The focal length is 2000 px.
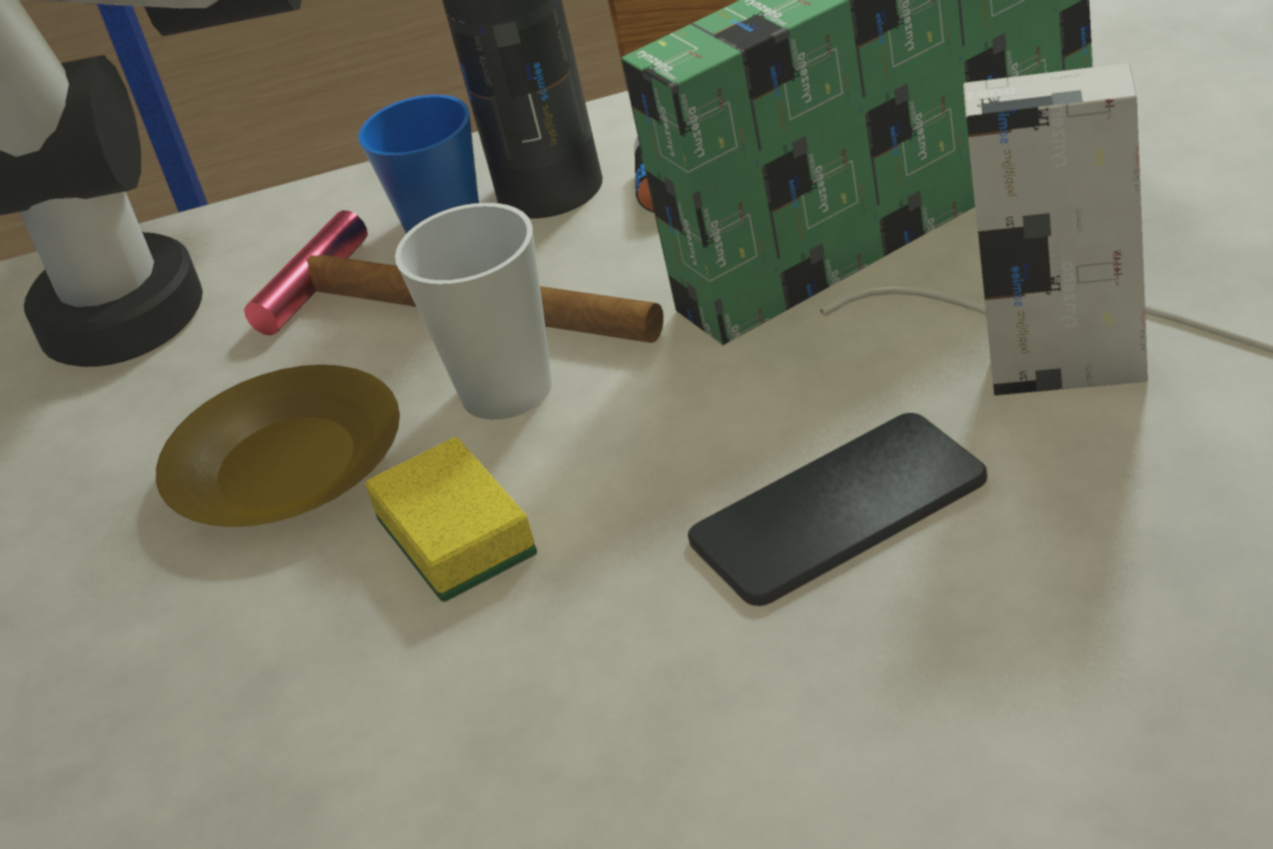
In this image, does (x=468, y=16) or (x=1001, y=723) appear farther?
(x=468, y=16)

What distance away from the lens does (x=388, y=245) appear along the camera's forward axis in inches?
54.33

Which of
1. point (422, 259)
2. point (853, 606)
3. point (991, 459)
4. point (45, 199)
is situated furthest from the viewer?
point (45, 199)

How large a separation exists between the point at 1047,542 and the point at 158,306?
61.6 cm

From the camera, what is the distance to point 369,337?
4.250 ft

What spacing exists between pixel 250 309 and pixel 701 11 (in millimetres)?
1078

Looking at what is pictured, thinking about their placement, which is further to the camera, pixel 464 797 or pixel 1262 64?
pixel 1262 64

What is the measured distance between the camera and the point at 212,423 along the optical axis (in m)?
1.23

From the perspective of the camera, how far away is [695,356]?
121.3 cm

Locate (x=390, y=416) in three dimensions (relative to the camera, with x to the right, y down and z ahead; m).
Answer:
(-0.147, -0.005, 1.193)

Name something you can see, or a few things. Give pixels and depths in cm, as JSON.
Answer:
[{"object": "cup", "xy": [481, 308], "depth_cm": 113.9}, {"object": "hammer", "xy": [387, 285], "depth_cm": 130.2}]

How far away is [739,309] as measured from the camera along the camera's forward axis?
120.8cm

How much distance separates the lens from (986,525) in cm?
104.9

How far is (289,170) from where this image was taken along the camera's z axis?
3.44m

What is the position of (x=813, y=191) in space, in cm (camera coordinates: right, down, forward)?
(10.6, -14.0, 119.7)

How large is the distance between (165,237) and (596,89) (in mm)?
2144

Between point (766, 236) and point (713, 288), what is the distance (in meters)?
0.04

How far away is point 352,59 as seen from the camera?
12.224ft
